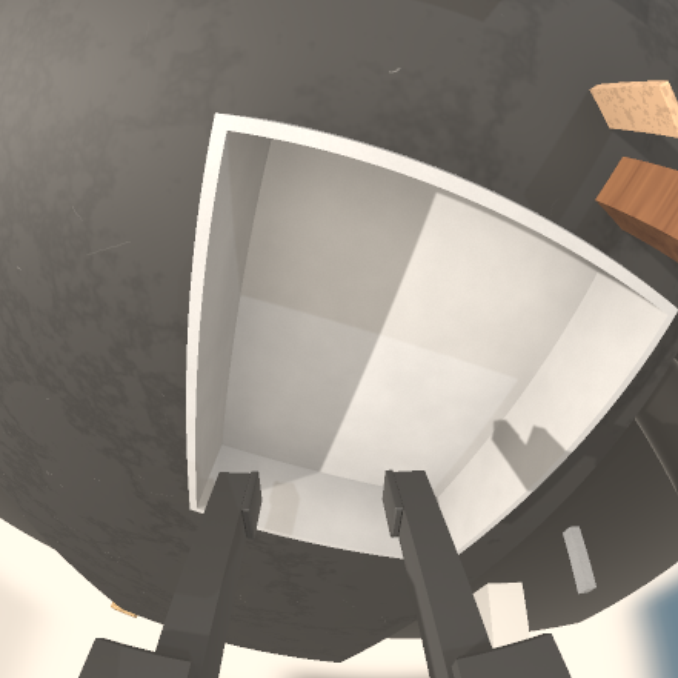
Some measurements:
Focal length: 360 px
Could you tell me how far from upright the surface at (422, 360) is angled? 90°
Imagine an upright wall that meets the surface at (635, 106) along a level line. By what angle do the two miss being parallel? 0°
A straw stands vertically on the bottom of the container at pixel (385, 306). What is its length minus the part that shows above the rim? 5.5 cm
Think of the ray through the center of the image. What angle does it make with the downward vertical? 32°
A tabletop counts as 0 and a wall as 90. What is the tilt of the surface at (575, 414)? 90°
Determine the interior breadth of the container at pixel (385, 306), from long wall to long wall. 16.8 cm
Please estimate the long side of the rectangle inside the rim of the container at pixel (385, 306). 20.0 cm
